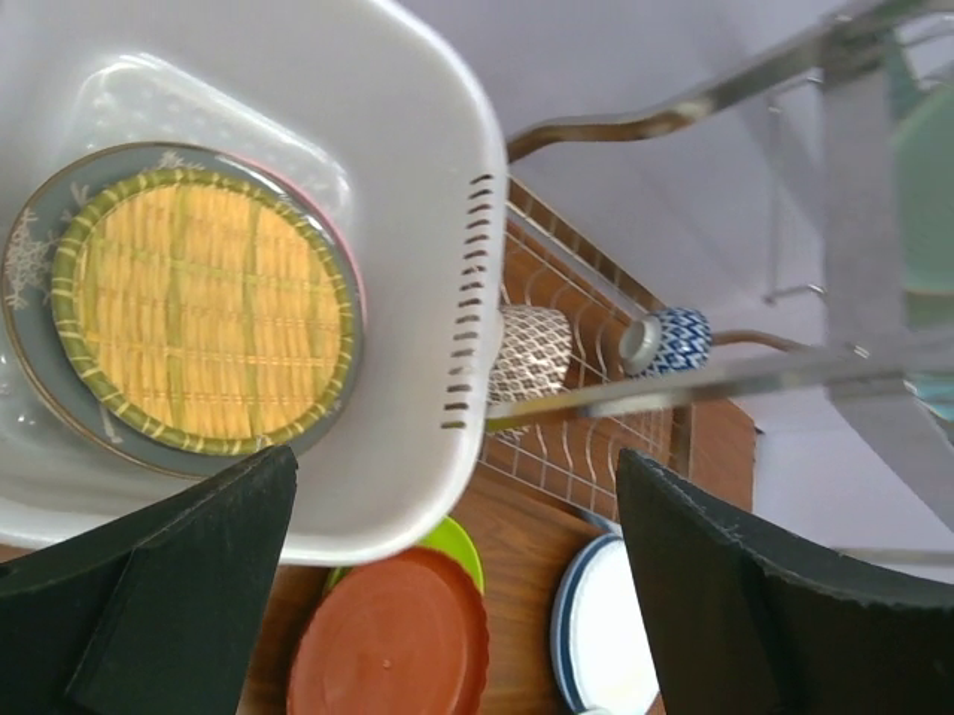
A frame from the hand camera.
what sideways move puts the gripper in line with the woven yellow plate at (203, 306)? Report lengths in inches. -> 6.5 in to the left
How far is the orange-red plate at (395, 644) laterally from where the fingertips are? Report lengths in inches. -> 2.4 in to the left
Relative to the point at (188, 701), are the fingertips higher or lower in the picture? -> higher
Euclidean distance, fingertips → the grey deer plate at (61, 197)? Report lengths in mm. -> 296 mm
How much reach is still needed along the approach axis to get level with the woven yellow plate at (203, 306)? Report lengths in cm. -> 18.2 cm
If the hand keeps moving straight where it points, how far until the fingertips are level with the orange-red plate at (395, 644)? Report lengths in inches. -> 2.0 in
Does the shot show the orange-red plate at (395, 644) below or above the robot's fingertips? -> below
